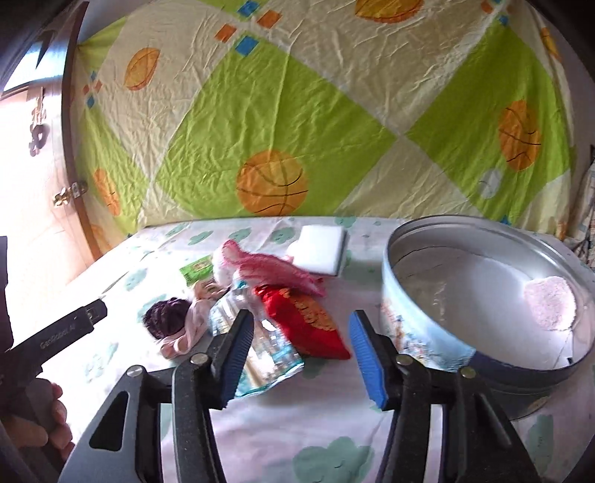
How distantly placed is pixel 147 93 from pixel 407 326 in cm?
64.9

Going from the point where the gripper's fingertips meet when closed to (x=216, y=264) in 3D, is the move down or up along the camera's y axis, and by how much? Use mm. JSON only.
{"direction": "up", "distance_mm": 28}

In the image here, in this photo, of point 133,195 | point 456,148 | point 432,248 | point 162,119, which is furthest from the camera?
point 133,195

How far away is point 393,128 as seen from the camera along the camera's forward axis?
1.087 ft

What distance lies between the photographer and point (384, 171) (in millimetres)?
389

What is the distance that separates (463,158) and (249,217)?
475 mm

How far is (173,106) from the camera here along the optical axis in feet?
1.181

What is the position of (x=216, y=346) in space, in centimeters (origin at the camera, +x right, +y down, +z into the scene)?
(-3.5, 3.8, 8.5)

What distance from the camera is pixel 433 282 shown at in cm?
24.4

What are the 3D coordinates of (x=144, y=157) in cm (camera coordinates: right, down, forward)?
(-38.9, -24.7, 43.4)

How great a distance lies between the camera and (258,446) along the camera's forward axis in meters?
0.117

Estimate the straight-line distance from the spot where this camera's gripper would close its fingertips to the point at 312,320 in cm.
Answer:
4.8

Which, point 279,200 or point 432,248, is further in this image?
point 279,200

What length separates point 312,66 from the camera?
29.1cm

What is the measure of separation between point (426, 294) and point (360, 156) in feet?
0.888

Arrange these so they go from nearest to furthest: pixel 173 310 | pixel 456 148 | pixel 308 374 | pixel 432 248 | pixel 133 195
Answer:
1. pixel 308 374
2. pixel 173 310
3. pixel 432 248
4. pixel 456 148
5. pixel 133 195

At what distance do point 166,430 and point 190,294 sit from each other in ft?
0.513

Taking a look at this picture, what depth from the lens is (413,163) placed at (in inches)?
14.53

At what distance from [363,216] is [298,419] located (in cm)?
39.7

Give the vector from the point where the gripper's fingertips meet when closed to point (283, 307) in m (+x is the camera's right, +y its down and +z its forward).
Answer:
(-0.014, 0.002, 0.036)

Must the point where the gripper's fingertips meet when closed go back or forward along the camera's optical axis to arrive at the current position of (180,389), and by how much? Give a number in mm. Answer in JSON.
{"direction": "back", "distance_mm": 73}

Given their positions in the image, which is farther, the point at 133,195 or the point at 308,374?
the point at 133,195

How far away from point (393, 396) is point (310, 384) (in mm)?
118

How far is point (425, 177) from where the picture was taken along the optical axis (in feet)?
1.249

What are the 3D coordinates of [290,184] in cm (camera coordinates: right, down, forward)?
(-1.9, -13.9, 42.8)

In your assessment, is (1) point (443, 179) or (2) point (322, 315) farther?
(1) point (443, 179)

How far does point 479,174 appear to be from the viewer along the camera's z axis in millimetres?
336
